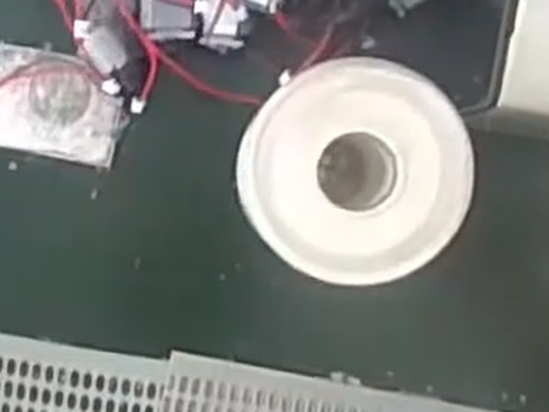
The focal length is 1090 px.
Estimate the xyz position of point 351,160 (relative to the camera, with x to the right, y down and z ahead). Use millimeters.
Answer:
(26, -16, 374)

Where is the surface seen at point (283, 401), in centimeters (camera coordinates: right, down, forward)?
(0.3, 6.7, 37.7)

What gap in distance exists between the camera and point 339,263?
0.316m

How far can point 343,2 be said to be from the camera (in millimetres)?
350

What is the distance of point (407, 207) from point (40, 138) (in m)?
0.132

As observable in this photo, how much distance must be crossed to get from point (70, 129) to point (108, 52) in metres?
0.032

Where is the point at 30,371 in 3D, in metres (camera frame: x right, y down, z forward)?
(-0.086, 0.058, 0.376)

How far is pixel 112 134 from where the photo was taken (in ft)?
1.222

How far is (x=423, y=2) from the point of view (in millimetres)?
363

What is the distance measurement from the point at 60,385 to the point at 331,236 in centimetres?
12.2

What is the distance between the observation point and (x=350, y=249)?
31.6 cm

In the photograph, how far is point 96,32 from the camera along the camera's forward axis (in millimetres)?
355

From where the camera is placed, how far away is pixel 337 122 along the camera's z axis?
31.6 cm

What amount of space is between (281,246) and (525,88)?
7.9cm

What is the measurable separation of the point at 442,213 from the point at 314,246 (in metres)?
0.037

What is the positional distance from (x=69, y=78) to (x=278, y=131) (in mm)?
94

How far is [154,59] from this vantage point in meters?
0.350

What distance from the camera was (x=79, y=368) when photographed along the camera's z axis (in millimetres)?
376
